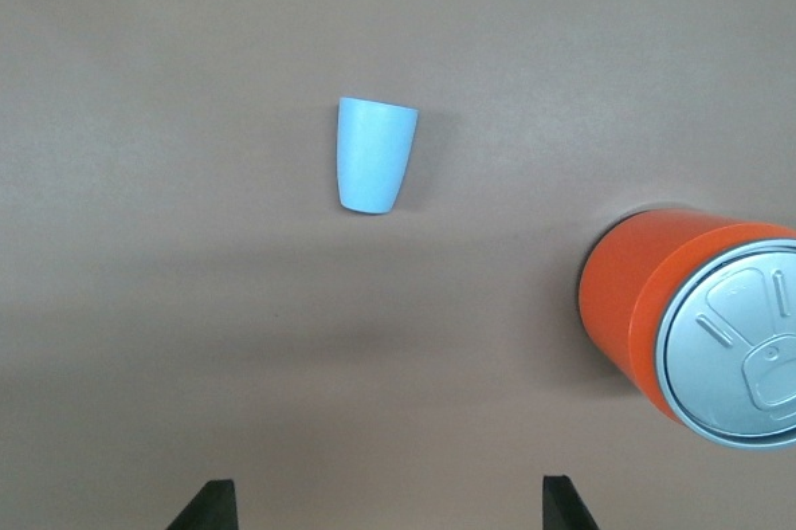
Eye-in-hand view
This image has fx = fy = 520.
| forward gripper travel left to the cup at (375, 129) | 0.36 metres |
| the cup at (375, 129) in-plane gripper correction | left: 0.03 metres, up: 0.18 metres |
